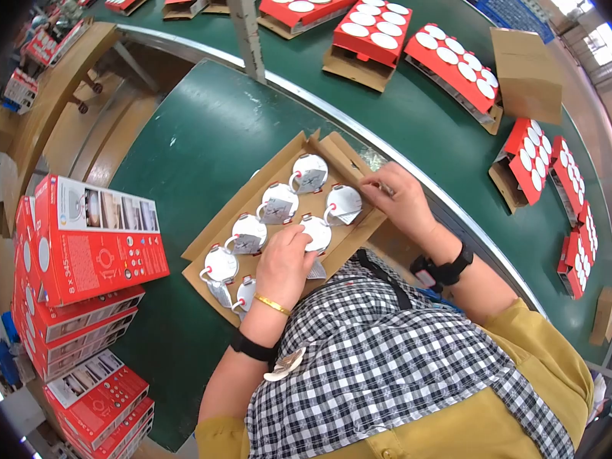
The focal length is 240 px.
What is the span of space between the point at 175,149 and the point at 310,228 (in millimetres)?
391

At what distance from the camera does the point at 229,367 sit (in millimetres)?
257

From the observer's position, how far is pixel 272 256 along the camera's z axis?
326 mm

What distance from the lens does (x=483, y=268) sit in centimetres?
26.3

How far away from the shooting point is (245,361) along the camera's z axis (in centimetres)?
26.1

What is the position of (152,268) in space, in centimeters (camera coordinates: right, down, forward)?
(-32.2, 8.0, 41.1)

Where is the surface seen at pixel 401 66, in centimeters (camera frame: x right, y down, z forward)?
(29.1, -50.6, 55.4)

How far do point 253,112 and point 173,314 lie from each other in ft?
1.786

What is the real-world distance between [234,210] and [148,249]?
0.738 ft

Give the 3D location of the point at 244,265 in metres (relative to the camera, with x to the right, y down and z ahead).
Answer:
(-0.112, 0.065, 0.415)

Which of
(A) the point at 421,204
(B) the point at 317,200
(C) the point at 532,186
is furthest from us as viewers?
(C) the point at 532,186

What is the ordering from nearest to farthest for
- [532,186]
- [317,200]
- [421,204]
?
[421,204] < [317,200] < [532,186]

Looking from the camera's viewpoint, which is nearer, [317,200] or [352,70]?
[317,200]

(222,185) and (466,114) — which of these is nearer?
(222,185)

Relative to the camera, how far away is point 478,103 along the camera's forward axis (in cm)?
47.5

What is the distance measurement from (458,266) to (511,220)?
1.760ft

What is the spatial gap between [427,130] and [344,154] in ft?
0.941

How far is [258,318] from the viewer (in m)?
0.294

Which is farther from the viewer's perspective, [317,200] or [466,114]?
[466,114]

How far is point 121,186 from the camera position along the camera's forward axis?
475 mm

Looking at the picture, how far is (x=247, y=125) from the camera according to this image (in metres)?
0.494

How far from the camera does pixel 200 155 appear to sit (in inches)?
19.25

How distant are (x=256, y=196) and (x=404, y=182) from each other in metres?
0.250
